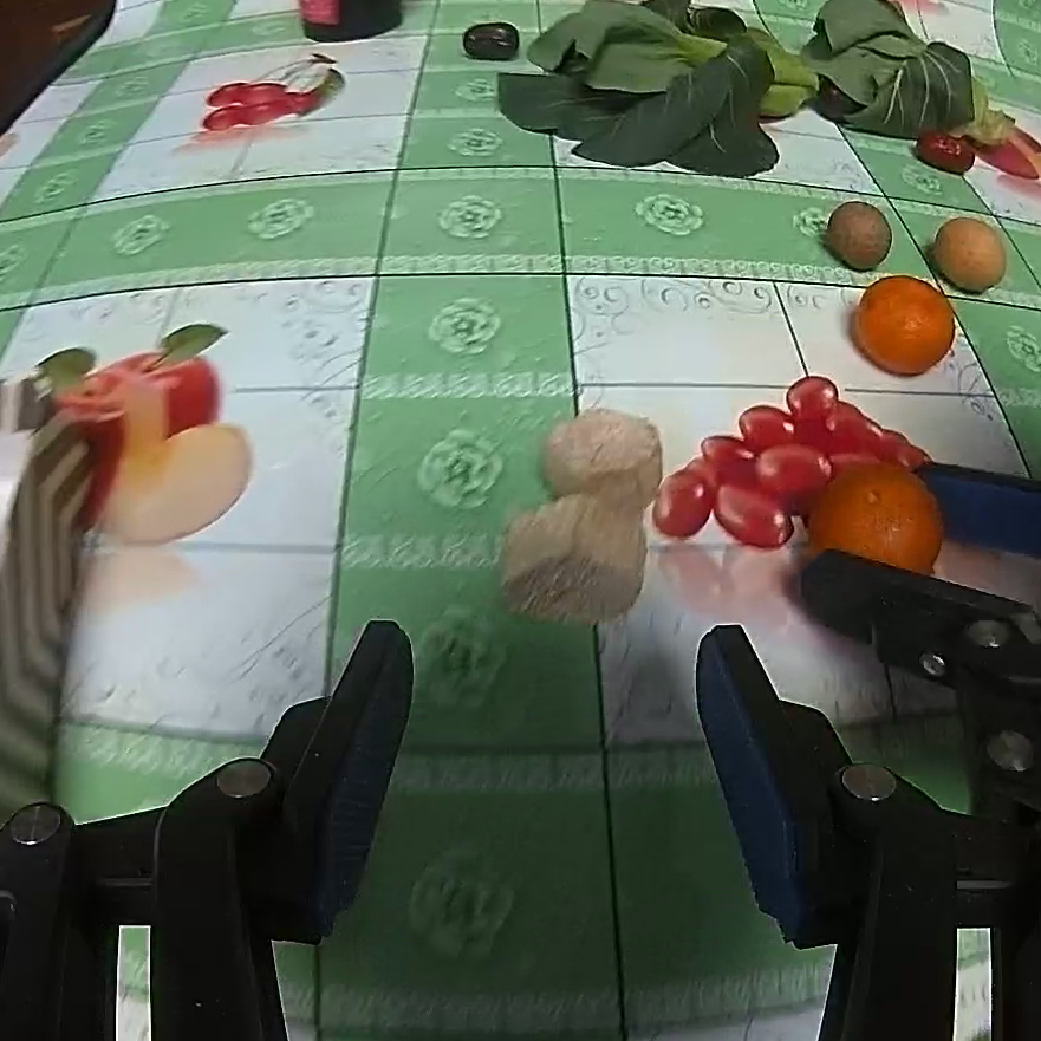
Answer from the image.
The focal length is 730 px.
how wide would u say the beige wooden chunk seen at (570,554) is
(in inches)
1 in

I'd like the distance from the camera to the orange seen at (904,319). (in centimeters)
19 cm

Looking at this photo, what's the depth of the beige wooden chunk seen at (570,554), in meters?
0.14 m

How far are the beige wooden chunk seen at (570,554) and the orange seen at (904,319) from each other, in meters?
0.13 m

